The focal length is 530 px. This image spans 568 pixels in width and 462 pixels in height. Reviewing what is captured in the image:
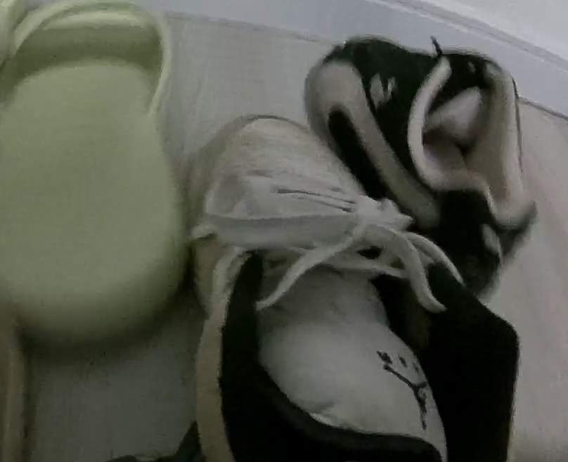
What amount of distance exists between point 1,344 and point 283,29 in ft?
1.127

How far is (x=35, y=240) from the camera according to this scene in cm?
19.7

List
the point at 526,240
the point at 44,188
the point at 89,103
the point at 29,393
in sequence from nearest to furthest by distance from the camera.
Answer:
the point at 29,393 < the point at 44,188 < the point at 89,103 < the point at 526,240

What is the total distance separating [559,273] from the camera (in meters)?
0.331

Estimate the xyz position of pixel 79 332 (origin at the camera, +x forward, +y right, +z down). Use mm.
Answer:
(193, -80, 38)

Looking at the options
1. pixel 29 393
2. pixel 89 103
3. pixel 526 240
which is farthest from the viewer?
pixel 526 240

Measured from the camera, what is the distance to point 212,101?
33.2 cm

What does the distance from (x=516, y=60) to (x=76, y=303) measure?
0.452 metres

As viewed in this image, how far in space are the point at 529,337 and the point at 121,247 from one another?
0.231 m

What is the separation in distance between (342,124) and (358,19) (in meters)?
0.173

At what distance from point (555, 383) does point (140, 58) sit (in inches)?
11.65

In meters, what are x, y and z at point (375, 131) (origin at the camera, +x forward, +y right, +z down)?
(0.267, 0.047, -0.052)

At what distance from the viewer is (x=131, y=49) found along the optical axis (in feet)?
0.888

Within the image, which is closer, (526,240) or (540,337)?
(540,337)

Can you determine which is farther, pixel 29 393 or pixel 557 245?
pixel 557 245

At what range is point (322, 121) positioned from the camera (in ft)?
1.057

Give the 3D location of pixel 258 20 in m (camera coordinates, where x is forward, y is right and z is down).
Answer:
(0.410, -0.019, -0.175)

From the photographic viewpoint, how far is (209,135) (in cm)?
30.8

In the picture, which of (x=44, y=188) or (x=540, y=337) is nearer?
(x=44, y=188)

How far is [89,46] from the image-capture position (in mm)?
270

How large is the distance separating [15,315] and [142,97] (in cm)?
13.6

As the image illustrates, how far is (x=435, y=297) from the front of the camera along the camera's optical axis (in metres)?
0.147

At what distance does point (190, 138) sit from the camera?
0.987 feet
